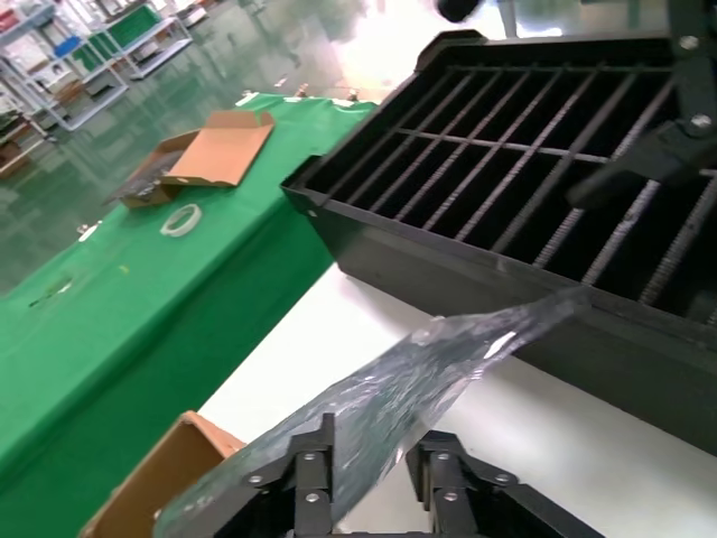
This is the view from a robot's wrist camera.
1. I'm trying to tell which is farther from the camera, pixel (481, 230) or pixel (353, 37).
Pixel (353, 37).
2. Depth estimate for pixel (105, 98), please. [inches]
225.4 inches.
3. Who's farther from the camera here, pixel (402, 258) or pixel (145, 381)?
Pixel (145, 381).
